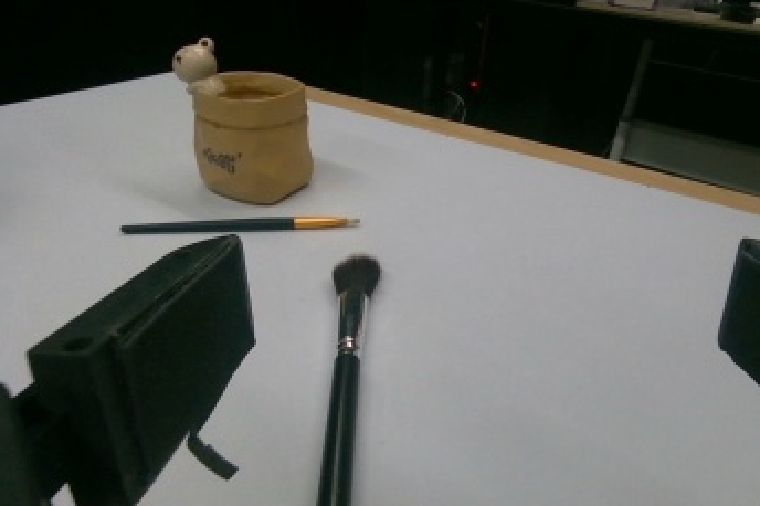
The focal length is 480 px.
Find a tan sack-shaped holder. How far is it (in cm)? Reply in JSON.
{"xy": [252, 140], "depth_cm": 32.1}
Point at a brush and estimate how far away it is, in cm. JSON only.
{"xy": [356, 272], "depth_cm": 26.0}
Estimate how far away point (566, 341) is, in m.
0.248
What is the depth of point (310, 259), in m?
0.295
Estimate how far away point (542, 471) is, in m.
0.184
